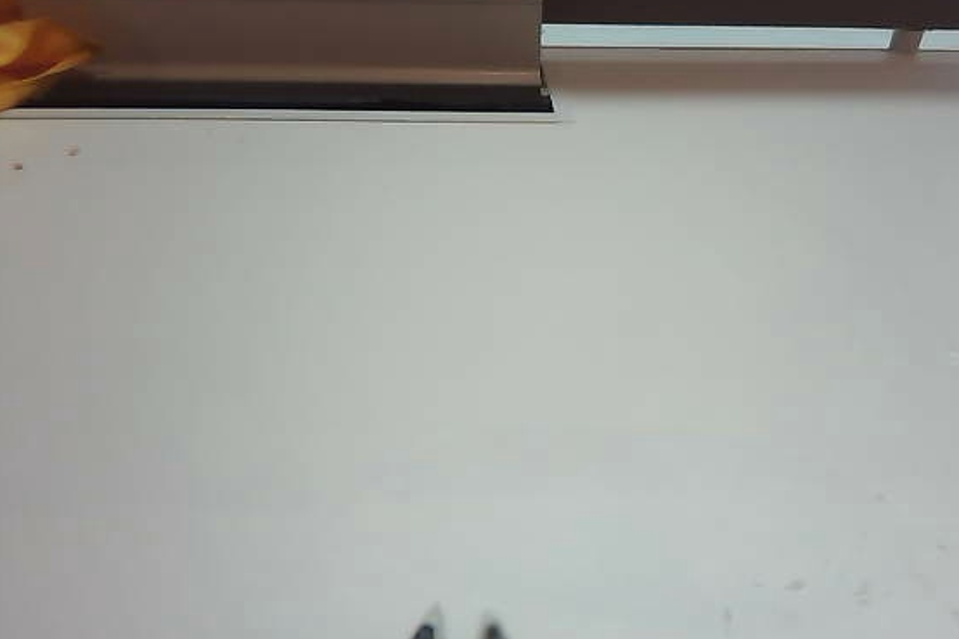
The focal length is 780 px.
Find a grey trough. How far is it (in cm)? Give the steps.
Pixel: (295, 33)
Edges: (96, 46), (539, 50)
Size in the image = √((539 − 96)² + (50 − 46)²) = 443 px
Physical size ≈ 32.7 cm
Distance = focal length × physical size ÷ size in the image = 780 × 32.7 ÷ 443 = 57.6 cm
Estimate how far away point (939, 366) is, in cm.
32.8
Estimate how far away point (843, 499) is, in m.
0.269
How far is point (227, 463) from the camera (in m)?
0.272
